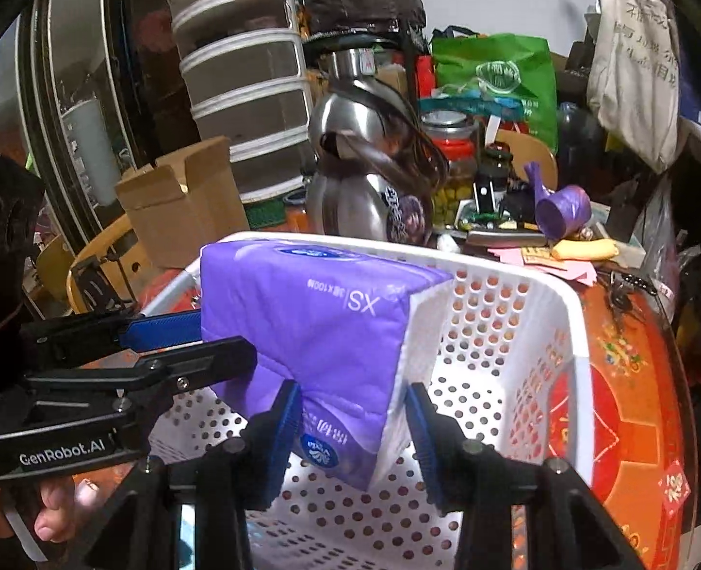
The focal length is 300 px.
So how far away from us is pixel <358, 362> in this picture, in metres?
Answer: The distance from the camera to pixel <358, 362> is 0.100 m.
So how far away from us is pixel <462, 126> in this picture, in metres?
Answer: The distance from the camera to pixel <462, 126> is 0.382 m.
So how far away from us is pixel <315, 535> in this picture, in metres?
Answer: The distance from the camera to pixel <315, 535> is 0.155 m.
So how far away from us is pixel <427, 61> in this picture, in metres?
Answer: The distance from the camera to pixel <427, 61> is 0.757 m.
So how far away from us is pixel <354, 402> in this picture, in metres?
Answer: The distance from the camera to pixel <354, 402> is 0.103 m.
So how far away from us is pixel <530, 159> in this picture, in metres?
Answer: The distance from the camera to pixel <530, 159> is 0.663 m.
